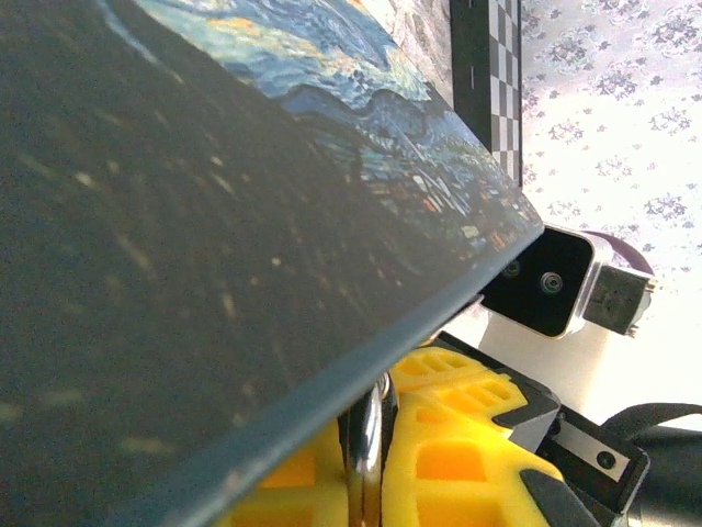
The surface at (429, 471) and the surface at (653, 180) are 69 centimeters apart.
The surface at (586, 376) appears at a camera distance of 17 centimeters.
From the viewpoint of this photo, the surface at (429, 471) is 7 centimeters away.
The distance from the camera to the surface at (573, 191) comes out to 66 centimeters.
The distance from the camera to the surface at (676, 284) is 60 centimeters.
The Euclidean distance from the surface at (629, 174) to the surface at (586, 376) measures 56 centimeters.
The actual distance between the surface at (602, 55) and the surface at (676, 284) is close to 34 centimeters.
